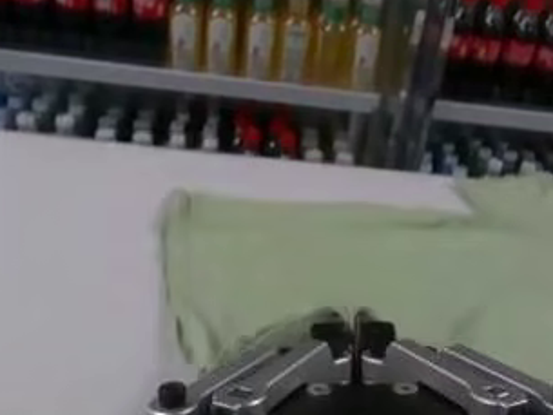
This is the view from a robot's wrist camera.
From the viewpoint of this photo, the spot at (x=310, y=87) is 120 cm away.
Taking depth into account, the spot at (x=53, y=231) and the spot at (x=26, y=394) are 18 cm apart.
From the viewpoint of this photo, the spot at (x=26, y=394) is 38 cm away.
